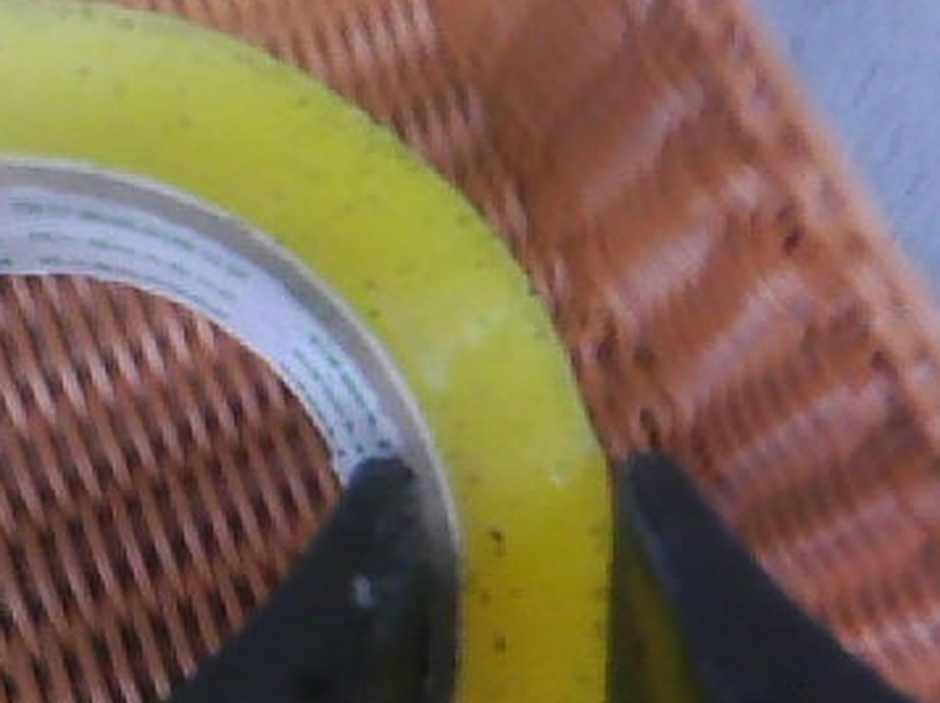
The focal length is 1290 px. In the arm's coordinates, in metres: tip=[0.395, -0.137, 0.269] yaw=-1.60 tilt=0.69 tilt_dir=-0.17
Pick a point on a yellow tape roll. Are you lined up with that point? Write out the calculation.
Yellow tape roll: at (146, 117)
Going straight down, the gripper lands at: (510, 616)
Gap right in the picture ~ -0.035 m
Gap up in the picture ~ 0.038 m
Picture right, in the arm's axes = (cos(yaw), sin(yaw)) = (cos(-1.60), sin(-1.60)) = (-0.029, -1.000)
Picture up, in the arm's axes = (-sin(yaw), cos(yaw)) = (1.000, -0.029)
Move = gap right * picture right + gap up * picture up = -0.035 * (-0.029, -1.000) + 0.038 * (1.000, -0.029) = (0.039, 0.034) m
Target = tip + move = (0.395, -0.137) + (0.039, 0.034) = (0.434, -0.103) m
Distance to move = sqrt(0.039**2 + 0.034**2) = 0.052 m
Lined up (within 0.02 m)? 0.052 >= 0.02, so no
